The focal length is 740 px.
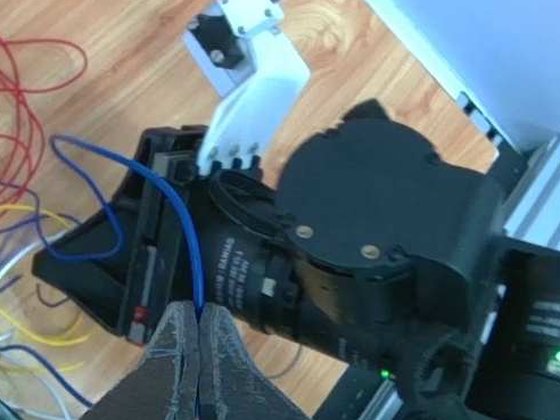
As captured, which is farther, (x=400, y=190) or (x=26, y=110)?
(x=26, y=110)

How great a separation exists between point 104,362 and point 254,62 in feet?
0.717

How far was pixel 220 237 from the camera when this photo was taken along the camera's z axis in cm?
31.8

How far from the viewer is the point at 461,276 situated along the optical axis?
0.222 m

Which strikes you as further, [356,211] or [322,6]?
[322,6]

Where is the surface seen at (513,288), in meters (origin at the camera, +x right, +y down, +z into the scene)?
(0.087, 0.030, 0.289)

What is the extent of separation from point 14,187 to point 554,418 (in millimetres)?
319

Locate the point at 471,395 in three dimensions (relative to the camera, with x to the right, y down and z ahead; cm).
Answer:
(6.9, 6.8, 27.7)

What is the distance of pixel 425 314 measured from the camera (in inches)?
10.20

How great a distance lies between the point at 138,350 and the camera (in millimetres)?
448

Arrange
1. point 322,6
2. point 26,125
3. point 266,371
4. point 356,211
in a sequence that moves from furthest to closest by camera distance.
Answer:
point 322,6, point 266,371, point 26,125, point 356,211

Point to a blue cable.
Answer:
[182,216]

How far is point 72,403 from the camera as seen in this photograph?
1.384 feet

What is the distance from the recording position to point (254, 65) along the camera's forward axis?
315mm

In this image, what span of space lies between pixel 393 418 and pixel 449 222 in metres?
0.325

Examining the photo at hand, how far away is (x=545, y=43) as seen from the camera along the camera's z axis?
2.001 feet

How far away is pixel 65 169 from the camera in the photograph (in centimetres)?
45.1

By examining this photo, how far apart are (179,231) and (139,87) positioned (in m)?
0.203
